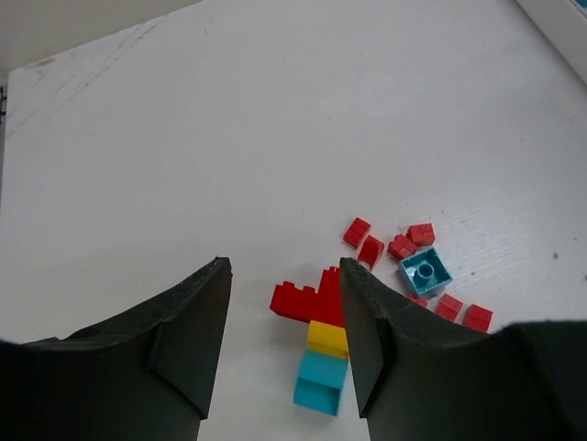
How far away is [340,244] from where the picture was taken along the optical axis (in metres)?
0.336

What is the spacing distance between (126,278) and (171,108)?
21.1 cm

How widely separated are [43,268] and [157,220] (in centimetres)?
13.1

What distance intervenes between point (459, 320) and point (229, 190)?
0.249m

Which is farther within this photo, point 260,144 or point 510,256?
point 260,144

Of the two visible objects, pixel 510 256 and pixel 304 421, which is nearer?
pixel 304 421

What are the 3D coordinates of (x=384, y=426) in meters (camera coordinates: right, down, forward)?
(0.020, 0.046, 0.081)

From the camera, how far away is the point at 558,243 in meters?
0.306

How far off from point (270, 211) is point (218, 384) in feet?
0.538

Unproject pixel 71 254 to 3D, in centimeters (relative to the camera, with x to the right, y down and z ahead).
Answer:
(-23.8, 3.1, 37.7)

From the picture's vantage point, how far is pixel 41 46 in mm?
494

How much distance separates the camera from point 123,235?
0.376 metres

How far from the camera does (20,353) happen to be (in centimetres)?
4.2

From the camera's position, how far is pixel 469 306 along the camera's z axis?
29.8 centimetres

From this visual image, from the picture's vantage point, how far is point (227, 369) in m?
0.308

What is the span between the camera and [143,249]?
0.366 meters

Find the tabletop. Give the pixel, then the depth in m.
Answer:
[275, 110], 0.409 m

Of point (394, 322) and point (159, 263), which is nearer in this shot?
point (394, 322)
